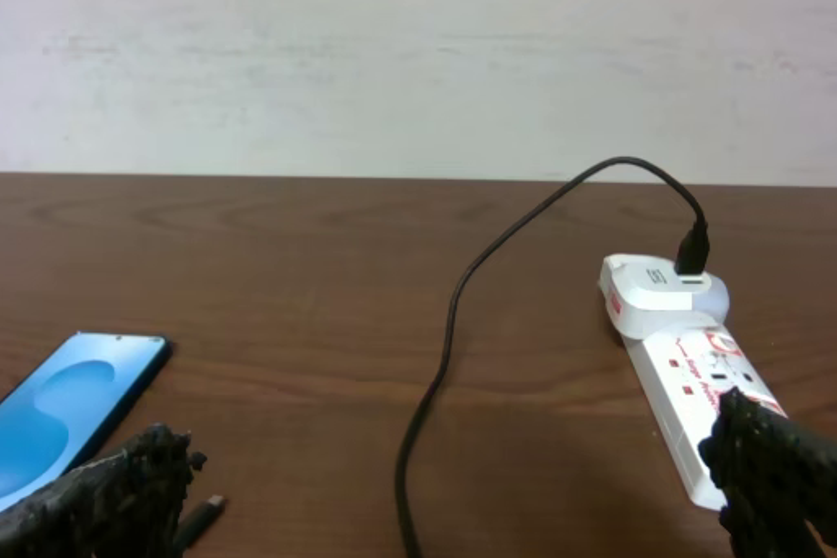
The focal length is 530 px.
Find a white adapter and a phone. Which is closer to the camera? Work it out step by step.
White adapter: at (668, 309), depth ~ 33.5 cm
Phone: at (44, 431), depth ~ 29.4 cm
Compare the depths: 29.4 < 33.5
Closer: phone
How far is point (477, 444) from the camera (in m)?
0.298
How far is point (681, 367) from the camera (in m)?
0.313
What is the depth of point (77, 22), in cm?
54.4
